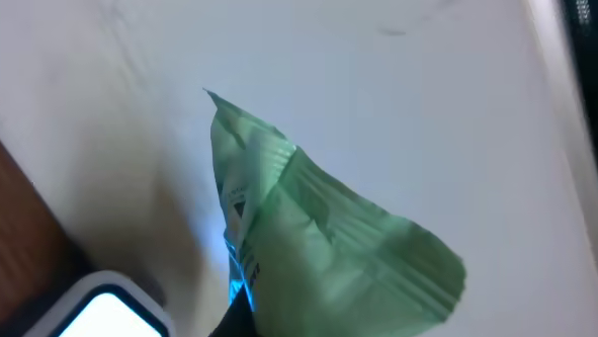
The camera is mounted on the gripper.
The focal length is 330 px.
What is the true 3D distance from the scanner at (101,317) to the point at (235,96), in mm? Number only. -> 155
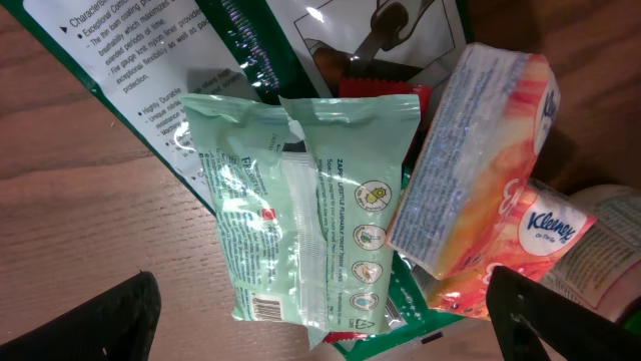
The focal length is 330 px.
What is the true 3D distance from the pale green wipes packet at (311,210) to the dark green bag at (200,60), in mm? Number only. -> 67
